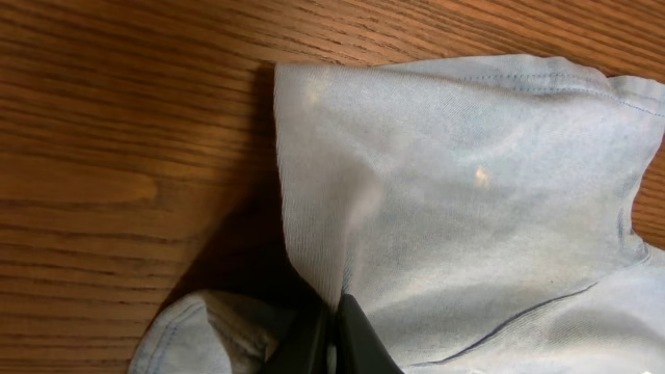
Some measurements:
Taking depth into account, the spot at 211,349 and the spot at 454,183 are 12.9 cm apart.
Of the spot at 561,68 and the spot at 53,123, the more remote from the camera is the spot at 561,68.
Looking through the camera, the spot at 273,164 is about 13.7 cm away.
The distance from the camera to the spot at 134,322 is 14.0 cm.
Relative to the camera, the spot at 454,183 sits at a depth of 15.3 cm.
Checking the spot at 561,174 against the spot at 211,349, the farther from the camera turns out to be the spot at 561,174.
The distance separating the spot at 53,123 and the spot at 561,68 is roughly 20.7 cm.
